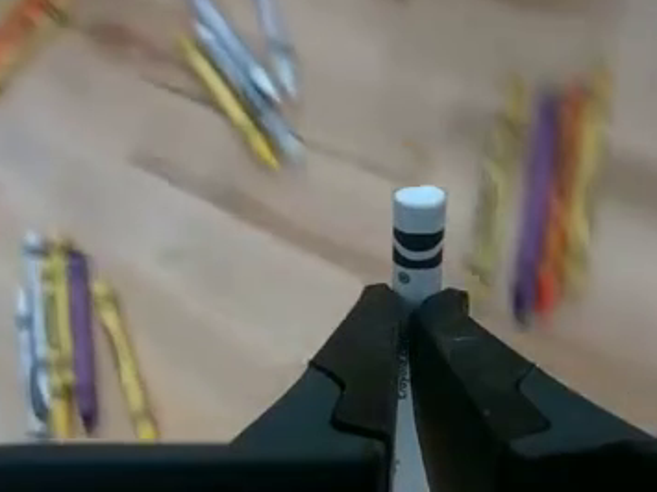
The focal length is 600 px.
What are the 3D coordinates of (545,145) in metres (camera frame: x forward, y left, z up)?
(0.230, -0.085, 0.039)

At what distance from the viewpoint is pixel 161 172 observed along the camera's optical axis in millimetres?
310

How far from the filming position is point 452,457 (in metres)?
0.079

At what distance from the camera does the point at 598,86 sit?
22.6 cm

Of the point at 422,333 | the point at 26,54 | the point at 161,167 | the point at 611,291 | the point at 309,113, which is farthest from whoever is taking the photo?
the point at 26,54

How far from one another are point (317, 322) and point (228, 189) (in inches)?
3.12

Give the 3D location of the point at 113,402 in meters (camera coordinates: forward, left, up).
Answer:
(0.304, 0.105, -0.077)

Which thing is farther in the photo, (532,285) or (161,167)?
(161,167)

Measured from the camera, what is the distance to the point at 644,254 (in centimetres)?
21.6

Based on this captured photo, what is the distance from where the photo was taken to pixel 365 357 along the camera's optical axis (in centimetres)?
7.7

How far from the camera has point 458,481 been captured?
0.253ft

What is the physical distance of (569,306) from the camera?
0.737ft

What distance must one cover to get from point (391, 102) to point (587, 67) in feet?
0.270

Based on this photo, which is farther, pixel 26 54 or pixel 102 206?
pixel 26 54

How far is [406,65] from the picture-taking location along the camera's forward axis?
0.263 metres

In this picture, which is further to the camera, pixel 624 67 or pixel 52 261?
pixel 52 261

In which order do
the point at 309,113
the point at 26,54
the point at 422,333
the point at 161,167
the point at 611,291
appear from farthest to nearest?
the point at 26,54, the point at 161,167, the point at 309,113, the point at 611,291, the point at 422,333

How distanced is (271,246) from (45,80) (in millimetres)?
184

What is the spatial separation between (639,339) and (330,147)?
0.150 metres

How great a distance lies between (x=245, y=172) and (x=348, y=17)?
88 millimetres

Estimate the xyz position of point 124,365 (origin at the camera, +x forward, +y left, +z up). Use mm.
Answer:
(301, 99, -58)

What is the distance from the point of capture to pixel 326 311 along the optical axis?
0.265 meters

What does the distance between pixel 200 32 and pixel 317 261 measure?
0.135 m
